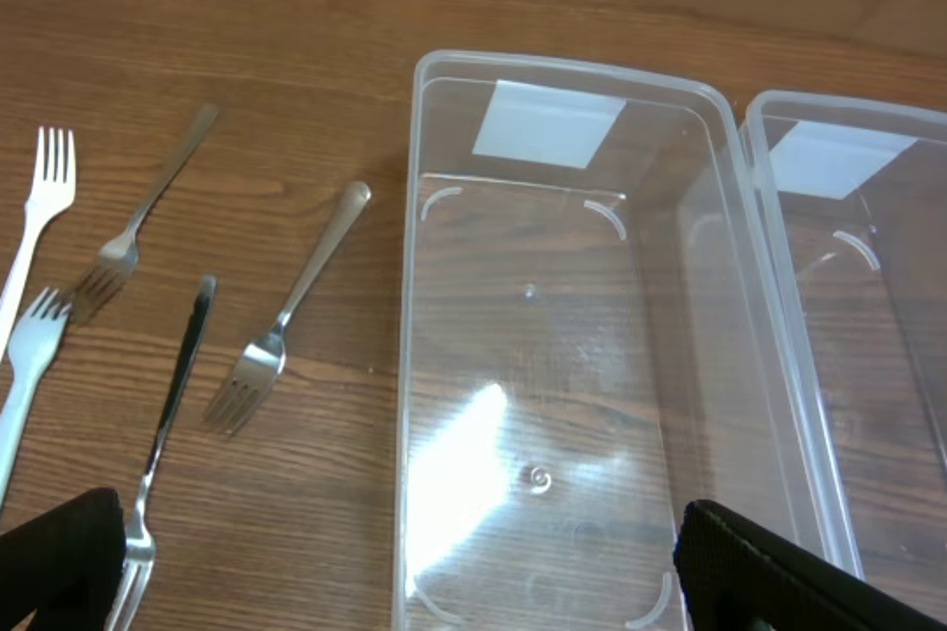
the slim white plastic handle near <2, 325> left/right of gripper ... left
the white plastic fork near <56, 169> sideways correction ... left: 0.228 meters
distance from camera to the slim white plastic handle near <2, 325> ... 0.326 meters
the white plastic fork near <56, 169> depth estimate ... 0.370 meters
